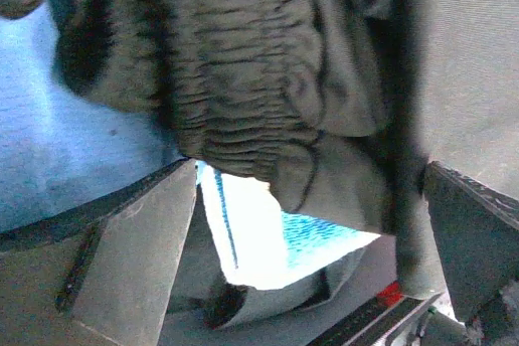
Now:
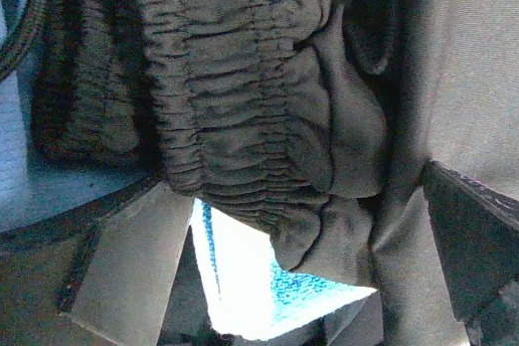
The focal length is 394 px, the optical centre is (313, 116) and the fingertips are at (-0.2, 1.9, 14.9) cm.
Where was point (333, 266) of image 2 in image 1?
[335, 202]
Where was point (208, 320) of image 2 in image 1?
[222, 275]
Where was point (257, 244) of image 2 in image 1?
[267, 200]
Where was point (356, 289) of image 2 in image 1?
[362, 235]
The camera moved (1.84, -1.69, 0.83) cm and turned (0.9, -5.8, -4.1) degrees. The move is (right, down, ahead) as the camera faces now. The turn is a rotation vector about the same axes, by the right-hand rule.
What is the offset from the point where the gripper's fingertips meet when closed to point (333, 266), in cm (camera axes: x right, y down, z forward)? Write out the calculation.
Match in image 1: (335, 202)
Lens distortion: small
With the camera's turn undone = (335, 202) rotated by (-0.9, 5.8, 4.1) degrees = (369, 212)
Disparity in y = 212 - 266 = -54 px
Pixels from centre = 212 - 116 = 96 px
Depth = (focal length * move down - pixels from centre * move ahead) / disparity = (394 * (-1.69) - 96 * 0.83) / (-54) = (-665.86 - 79.68) / (-54) = -745.54 / (-54) = 13.8 cm
Right of the camera = (x - centre x) * depth / focal length = (333 - 313) * 13.8 / 394 = 0.7 cm
Down from the camera = (y - centre y) * depth / focal length = (266 - 116) * 13.8 / 394 = 5.3 cm
From the fingertips = (right, down, depth) - fingertips = (0.7, 5.3, 13.8) - (-0.2, 1.9, 14.9) = (0.9, 3.4, -1.1) cm
Between the fingers? maybe
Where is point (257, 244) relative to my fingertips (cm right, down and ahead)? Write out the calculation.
Match in image 1: (267, 200)
Lens distortion: small
With the camera's turn undone = (267, 200) rotated by (-0.9, 5.8, 4.1) degrees = (301, 204)
Disparity in x = 301 - 257 = 44 px
Pixels from centre = 301 - 313 = -12 px
Depth = (focal length * move right - pixels from centre * move ahead) / disparity = (394 * 1.84 - (-12) * 0.83) / 44 = (724.96 - (-9.96)) / 44 = 734.92 / 44 = 16.7 cm
Right of the camera = (x - centre x) * depth / focal length = (257 - 313) * 16.7 / 394 = -2.4 cm
Down from the camera = (y - centre y) * depth / focal length = (244 - 116) * 16.7 / 394 = 5.4 cm
From the fingertips = (right, down, depth) - fingertips = (-2.4, 5.4, 16.7) - (-0.2, 1.9, 14.9) = (-2.2, 3.5, 1.8) cm
Between the fingers? no
